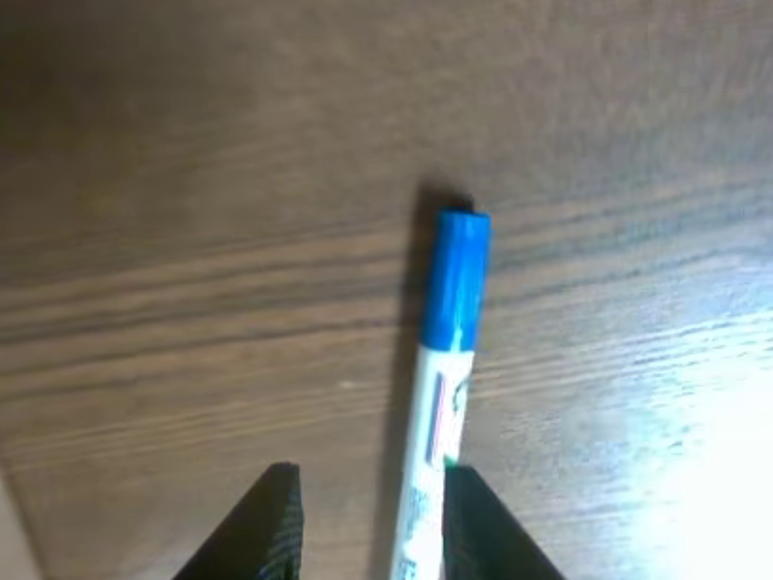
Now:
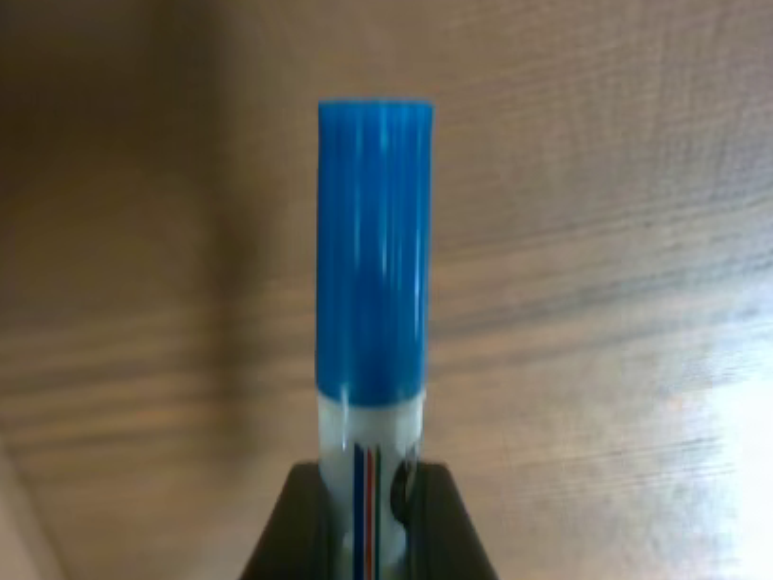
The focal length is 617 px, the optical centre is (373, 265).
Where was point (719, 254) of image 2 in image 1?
[612, 231]
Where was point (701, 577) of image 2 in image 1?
[600, 512]
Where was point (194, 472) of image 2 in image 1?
[157, 422]
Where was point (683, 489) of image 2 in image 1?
[584, 433]
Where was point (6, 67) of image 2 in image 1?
[11, 45]
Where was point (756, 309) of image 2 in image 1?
[642, 277]
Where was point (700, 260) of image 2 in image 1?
[597, 235]
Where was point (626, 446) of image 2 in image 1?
[538, 395]
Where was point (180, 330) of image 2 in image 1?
[154, 288]
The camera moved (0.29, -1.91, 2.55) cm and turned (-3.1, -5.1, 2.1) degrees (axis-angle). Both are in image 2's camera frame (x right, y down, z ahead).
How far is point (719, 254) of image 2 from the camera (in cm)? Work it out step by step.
Same point in image 1: (612, 231)
Lens distortion: small
Corrected for the turn = (612, 231) rotated by (3.1, 5.1, -2.1) degrees = (677, 185)
Disparity in y = 185 - 254 = -69 px
Pixels from centre = 185 - 265 = -80 px
Depth = (focal length * move down - pixels from centre * move ahead) / disparity = (617 * (-1.91) - (-80) * 2.55) / (-69) = (-1178.47 - (-204)) / (-69) = -974.47 / (-69) = 14.1 cm
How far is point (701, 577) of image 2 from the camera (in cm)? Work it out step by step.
Same point in image 1: (600, 512)
Lens distortion: small
Corrected for the turn = (600, 512) rotated by (3.1, 5.1, -2.1) degrees = (668, 473)
Disparity in y = 473 - 577 = -104 px
Pixels from centre = 473 - 265 = 208 px
Depth = (focal length * move down - pixels from centre * move ahead) / disparity = (617 * (-1.91) - 208 * 2.55) / (-104) = (-1178.47 - 530.4) / (-104) = -1708.87 / (-104) = 16.4 cm
